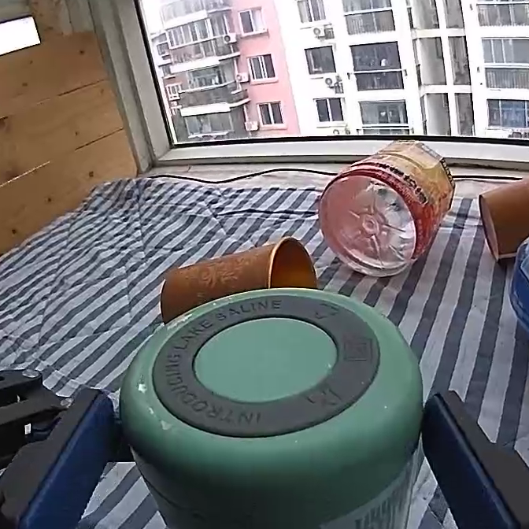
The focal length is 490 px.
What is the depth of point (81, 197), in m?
0.73
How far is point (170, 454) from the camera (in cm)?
9.5
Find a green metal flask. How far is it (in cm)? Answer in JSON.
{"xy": [270, 414], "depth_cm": 9.8}
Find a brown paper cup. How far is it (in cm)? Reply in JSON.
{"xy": [257, 268], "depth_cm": 27.2}
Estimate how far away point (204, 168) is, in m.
0.77
